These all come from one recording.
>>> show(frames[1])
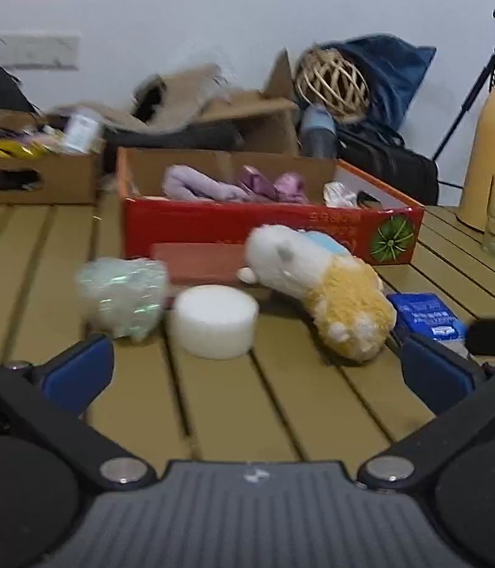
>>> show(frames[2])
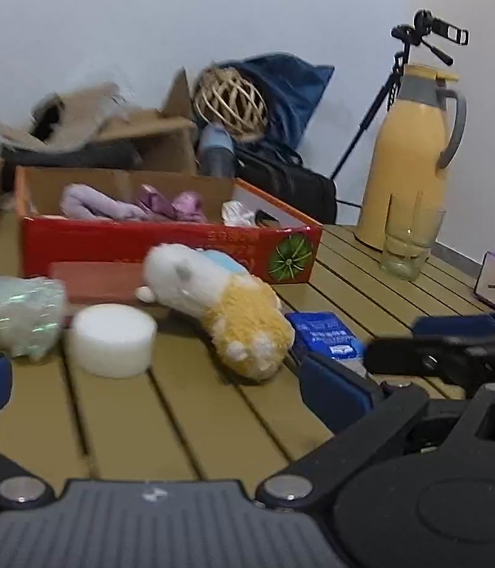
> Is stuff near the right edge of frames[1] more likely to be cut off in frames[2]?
no
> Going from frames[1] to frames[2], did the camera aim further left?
no
